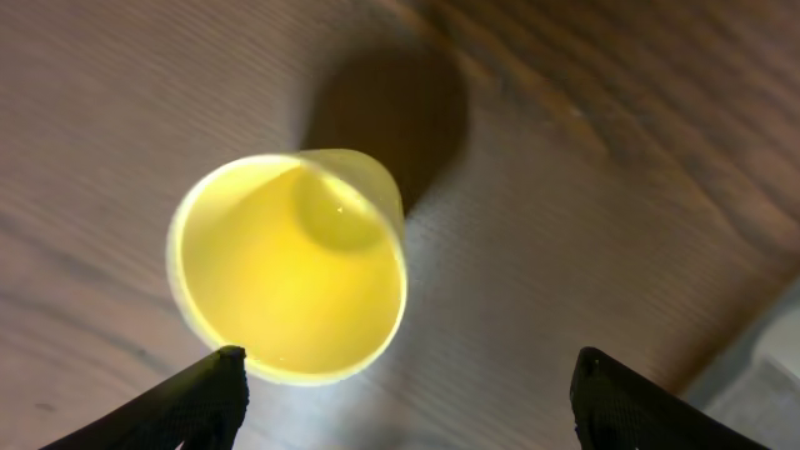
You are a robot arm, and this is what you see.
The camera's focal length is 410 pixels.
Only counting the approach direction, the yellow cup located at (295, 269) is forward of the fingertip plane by 9 centimetres.
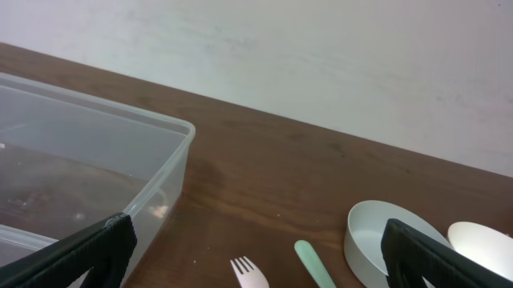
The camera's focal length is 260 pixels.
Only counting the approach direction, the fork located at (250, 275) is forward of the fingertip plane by 11 centimetres.
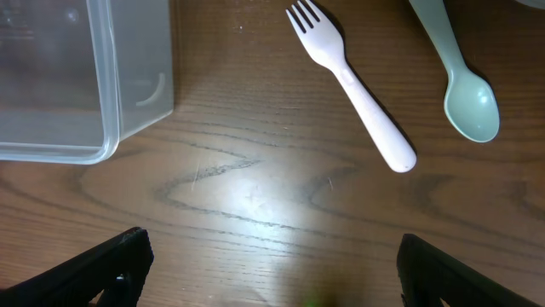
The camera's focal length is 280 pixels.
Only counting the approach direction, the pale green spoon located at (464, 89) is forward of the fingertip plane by 13 centimetres.
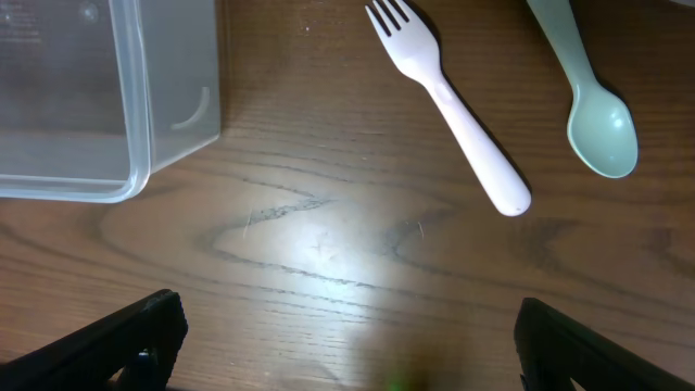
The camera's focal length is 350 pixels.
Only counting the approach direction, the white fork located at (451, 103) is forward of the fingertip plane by 14 centimetres.
